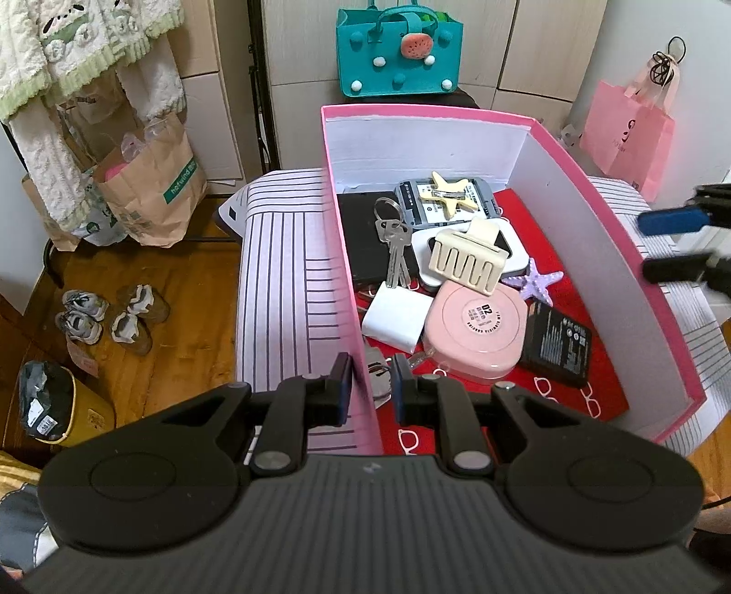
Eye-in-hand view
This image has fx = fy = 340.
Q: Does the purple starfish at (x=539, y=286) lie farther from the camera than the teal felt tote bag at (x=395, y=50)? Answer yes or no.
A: no
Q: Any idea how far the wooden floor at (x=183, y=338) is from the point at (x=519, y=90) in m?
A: 1.367 m
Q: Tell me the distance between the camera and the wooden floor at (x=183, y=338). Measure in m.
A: 0.940 m
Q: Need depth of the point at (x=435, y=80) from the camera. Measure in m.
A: 0.743 m
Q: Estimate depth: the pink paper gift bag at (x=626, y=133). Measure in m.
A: 0.702 m
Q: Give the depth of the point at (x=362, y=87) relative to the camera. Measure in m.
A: 0.736 m
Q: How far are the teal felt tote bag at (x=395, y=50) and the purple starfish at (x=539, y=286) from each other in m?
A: 0.683 m
